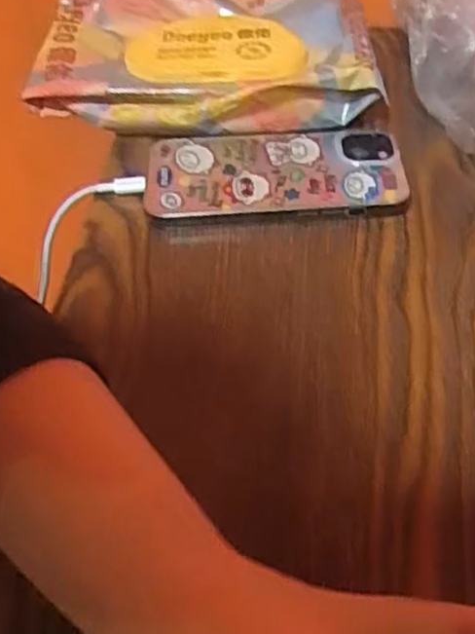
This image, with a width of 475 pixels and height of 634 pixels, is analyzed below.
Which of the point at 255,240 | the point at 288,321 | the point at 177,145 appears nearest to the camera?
the point at 288,321

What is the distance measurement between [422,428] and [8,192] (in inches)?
21.46

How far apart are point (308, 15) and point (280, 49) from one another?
0.120ft

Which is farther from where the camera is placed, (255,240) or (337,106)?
(337,106)

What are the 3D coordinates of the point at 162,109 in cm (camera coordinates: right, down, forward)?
(-4.1, -12.3, 44.6)

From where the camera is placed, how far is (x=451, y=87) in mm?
446

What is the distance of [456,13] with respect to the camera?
16.79 inches

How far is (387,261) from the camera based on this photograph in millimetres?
374

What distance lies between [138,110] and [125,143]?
1.45 inches

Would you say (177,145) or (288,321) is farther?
(177,145)

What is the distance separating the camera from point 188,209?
1.325ft

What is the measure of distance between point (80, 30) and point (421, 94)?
8.65 inches

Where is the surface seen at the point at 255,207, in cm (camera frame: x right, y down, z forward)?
(1.3, -6.0, 40.2)

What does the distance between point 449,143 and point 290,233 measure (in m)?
0.132

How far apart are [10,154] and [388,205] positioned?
423 millimetres

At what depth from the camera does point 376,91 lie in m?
0.439

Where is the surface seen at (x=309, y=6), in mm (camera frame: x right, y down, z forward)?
(52, -207, 485)

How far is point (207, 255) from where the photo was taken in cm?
39.5

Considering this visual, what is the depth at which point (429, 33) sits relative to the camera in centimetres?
44.0

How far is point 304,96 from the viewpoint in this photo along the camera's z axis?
442 mm

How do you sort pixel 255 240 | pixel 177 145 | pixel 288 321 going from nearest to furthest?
pixel 288 321 → pixel 255 240 → pixel 177 145

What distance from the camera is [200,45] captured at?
48.0cm
